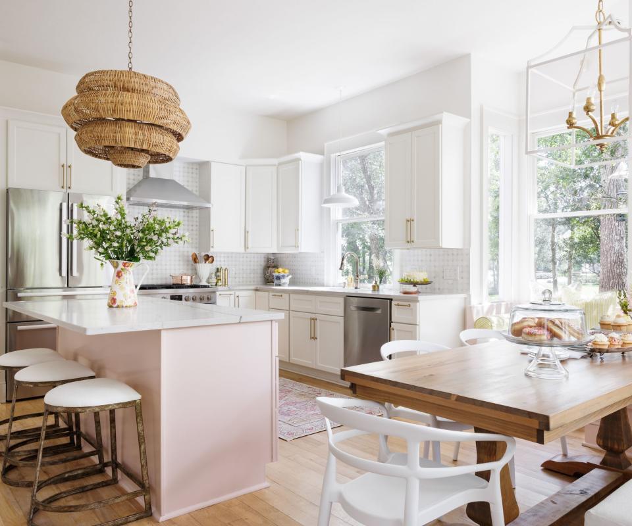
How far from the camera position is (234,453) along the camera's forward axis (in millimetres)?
2525

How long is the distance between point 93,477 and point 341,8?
136 inches

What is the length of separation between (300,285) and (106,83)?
4.20 m

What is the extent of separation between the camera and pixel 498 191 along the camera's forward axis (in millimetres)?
4895

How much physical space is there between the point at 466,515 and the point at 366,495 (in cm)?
107

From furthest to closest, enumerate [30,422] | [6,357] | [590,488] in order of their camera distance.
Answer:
[30,422]
[6,357]
[590,488]

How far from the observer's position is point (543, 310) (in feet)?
5.99

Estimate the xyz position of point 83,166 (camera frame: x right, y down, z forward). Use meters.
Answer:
(-2.15, -0.90, 4.64)

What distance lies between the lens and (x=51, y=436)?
3066mm

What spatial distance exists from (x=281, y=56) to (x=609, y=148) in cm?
292

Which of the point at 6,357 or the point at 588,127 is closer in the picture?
the point at 6,357

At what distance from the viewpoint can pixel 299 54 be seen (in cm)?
446

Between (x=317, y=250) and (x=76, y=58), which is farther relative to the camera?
(x=317, y=250)

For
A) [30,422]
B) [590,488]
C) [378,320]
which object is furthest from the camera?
[378,320]

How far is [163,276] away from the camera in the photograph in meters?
5.77

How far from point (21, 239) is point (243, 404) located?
2.87 meters

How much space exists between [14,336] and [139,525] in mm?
2716

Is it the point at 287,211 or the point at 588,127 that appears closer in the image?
the point at 588,127

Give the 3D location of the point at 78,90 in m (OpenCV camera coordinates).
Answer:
(-1.10, -0.80, 2.33)

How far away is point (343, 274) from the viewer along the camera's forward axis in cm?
584

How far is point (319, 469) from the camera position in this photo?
2871 mm

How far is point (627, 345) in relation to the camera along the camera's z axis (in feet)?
7.47

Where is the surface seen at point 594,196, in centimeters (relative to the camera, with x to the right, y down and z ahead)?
(238, -57, 429)
